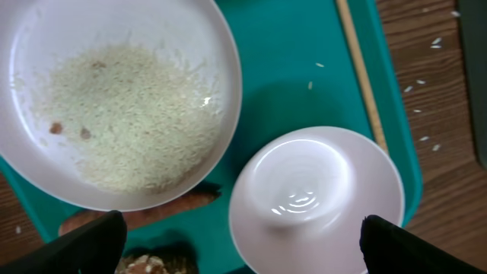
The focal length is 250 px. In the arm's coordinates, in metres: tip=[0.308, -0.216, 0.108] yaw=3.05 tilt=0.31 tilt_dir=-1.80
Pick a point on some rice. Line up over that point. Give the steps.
Rice: at (134, 106)
Where the gripper would land: (238, 175)
Error right in the picture ≈ -0.080 m
Error up in the picture ≈ 0.043 m
Picture right, in the arm's axes = (cos(yaw), sin(yaw)) = (cos(3.05), sin(3.05)) = (-0.996, 0.091)
Picture up, in the arm's axes = (-sin(yaw), cos(yaw)) = (-0.091, -0.996)
Move = error right · picture right + error up · picture up = -0.080 · (-0.996, 0.091) + 0.043 · (-0.091, -0.996) = (0.076, -0.050) m
Target = tip + move = (0.308, -0.216) + (0.076, -0.050) = (0.384, -0.266) m
Length of the move = √(0.076² + (-0.050)²) = 0.091 m
Lined up before moving (within 0.02 m)? 0.091 ≥ 0.02, so no
